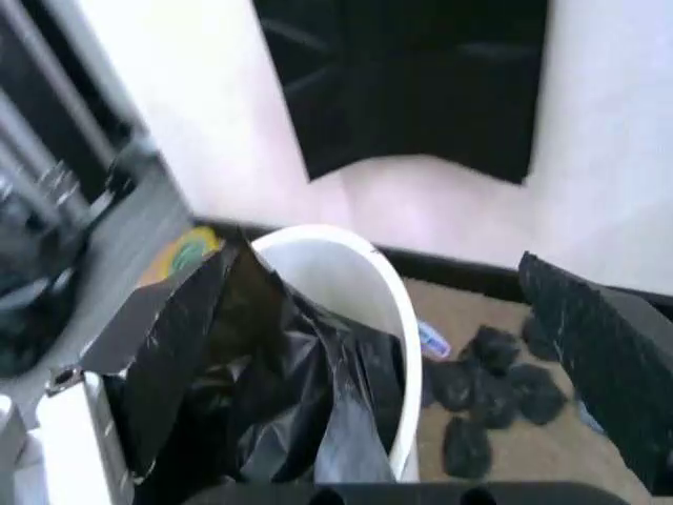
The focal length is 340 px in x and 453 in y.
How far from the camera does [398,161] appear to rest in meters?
0.513

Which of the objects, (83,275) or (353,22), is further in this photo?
(83,275)

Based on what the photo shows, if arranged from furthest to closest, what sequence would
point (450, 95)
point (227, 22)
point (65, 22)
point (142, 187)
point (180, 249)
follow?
point (142, 187), point (65, 22), point (180, 249), point (227, 22), point (450, 95)

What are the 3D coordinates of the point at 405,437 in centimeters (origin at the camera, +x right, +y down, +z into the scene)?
(4.7, 8.8, 21.9)

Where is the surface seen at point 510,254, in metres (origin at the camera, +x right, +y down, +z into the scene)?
(0.270, -0.001, 0.516)

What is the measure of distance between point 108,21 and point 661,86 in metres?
0.801

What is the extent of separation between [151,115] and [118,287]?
38.4cm

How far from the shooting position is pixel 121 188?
3.774 feet

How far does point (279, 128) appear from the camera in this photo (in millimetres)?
578

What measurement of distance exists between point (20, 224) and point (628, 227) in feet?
4.227

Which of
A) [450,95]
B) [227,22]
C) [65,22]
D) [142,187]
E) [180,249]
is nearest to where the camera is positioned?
[450,95]

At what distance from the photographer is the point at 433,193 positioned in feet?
1.691

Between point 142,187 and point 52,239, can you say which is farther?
point 142,187

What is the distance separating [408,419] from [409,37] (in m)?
0.297

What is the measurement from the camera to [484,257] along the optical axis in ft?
1.777

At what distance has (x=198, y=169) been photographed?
75.3 centimetres

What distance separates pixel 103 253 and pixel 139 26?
620 mm

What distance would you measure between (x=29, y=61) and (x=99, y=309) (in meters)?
0.538

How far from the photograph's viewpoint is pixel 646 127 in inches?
13.80

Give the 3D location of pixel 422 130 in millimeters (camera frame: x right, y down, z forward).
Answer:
(112, -117, 427)

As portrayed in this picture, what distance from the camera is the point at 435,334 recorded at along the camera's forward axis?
56.5cm

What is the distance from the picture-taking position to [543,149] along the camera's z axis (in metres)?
0.408

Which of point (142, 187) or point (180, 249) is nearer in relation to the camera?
point (180, 249)
